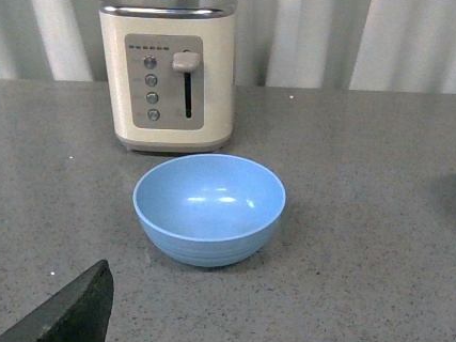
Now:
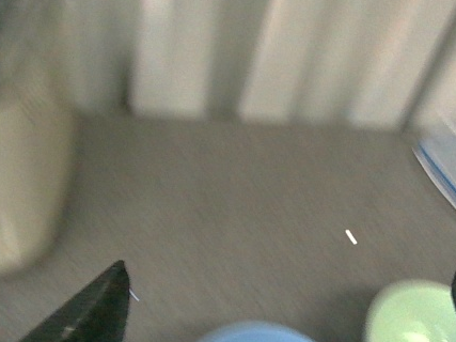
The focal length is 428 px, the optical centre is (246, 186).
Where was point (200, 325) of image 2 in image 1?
[341, 182]
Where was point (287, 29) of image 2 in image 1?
[385, 15]
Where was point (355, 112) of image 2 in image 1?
[445, 85]
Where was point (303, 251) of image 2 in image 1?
[413, 154]
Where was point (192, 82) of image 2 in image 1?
[311, 65]
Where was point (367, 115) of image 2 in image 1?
out of view
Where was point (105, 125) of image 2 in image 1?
[251, 90]
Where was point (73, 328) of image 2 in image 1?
on the gripper
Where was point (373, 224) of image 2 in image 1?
out of view
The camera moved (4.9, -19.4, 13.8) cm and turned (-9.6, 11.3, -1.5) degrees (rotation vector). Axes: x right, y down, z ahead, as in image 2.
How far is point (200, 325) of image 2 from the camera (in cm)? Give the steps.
In image 1: (341, 182)
Lens distortion: small
Without the rotation = (341, 182) rotated by (9.6, -11.3, 1.5) degrees = (257, 112)
Parallax in y = 112 - 325 = -213 px
Pixels from centre = 112 - 186 = -74 px
Depth = (focal length * move down - pixels from centre * move ahead) / parallax = (428 * (-19.4) - (-74) * 13.8) / (-213) = (-8303.2 - (-1021.2)) / (-213) = -7282 / (-213) = 34.2 cm
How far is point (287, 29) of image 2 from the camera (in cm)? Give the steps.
In image 1: (385, 15)
Lens distortion: small
Without the rotation = (385, 15) rotated by (9.6, -11.3, 1.5) degrees = (309, -62)
Parallax in y = -62 - 29 = -91 px
Pixels from centre = -62 - 186 = -248 px
Depth = (focal length * move down - pixels from centre * move ahead) / parallax = (428 * (-19.4) - (-248) * 13.8) / (-91) = (-8303.2 - (-3422.4)) / (-91) = -4880.8 / (-91) = 53.6 cm
